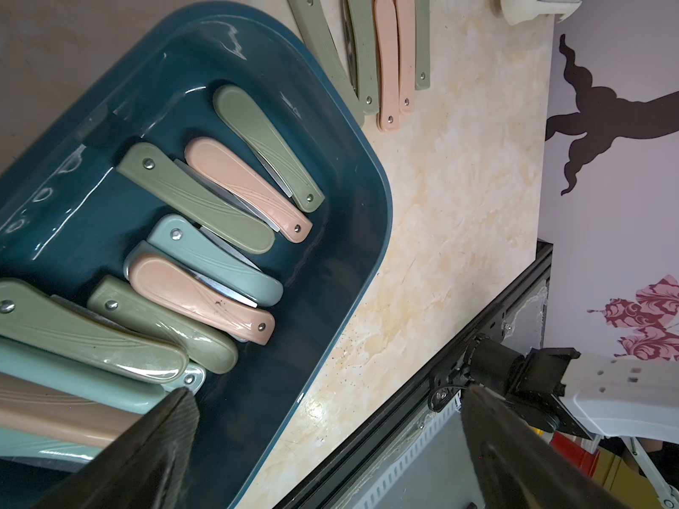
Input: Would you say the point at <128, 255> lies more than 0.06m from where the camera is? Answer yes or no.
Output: Yes.
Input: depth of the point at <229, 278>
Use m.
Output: 0.186
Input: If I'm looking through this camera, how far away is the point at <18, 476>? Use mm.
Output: 130
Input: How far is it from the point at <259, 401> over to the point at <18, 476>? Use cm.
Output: 11.7
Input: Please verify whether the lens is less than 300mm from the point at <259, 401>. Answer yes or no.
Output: Yes.
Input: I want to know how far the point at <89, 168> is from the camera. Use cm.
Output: 13.7
